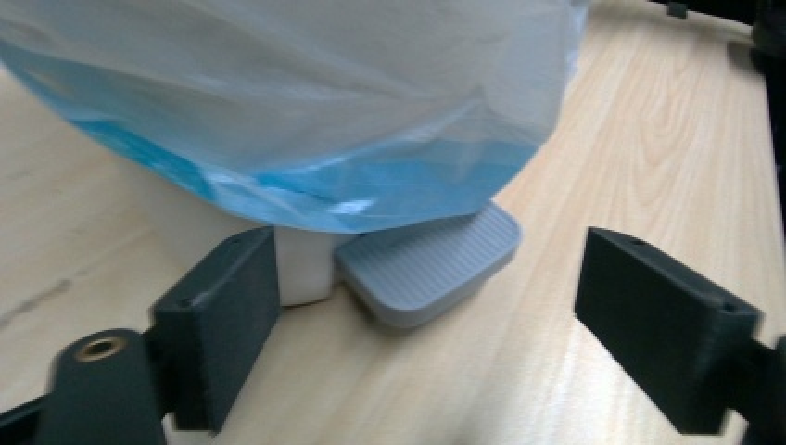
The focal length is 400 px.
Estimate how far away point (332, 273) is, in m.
0.161
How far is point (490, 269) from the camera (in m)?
0.153
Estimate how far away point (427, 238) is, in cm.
15.8
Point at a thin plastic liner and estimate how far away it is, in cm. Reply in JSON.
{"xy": [312, 80], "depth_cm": 9.5}
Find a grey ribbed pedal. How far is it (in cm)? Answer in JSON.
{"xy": [416, 266], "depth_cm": 14.8}
